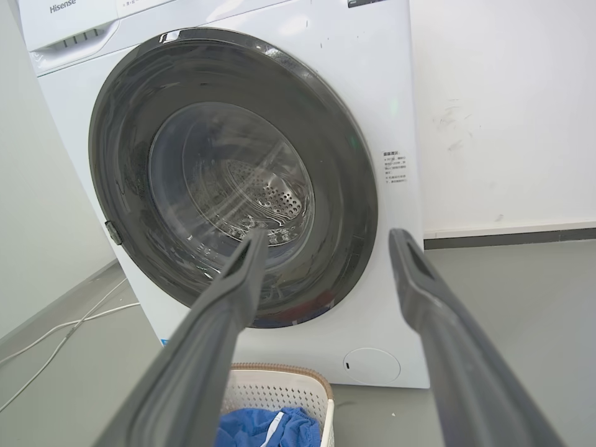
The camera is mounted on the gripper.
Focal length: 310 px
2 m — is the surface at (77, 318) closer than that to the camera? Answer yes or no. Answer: yes
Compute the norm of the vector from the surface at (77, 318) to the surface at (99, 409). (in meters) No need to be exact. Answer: 0.56
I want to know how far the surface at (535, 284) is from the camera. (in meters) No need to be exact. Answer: 0.81
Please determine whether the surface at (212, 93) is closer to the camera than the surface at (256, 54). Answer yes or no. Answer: no
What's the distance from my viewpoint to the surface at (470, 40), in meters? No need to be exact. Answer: 0.79
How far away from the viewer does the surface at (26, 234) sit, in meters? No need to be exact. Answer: 1.14
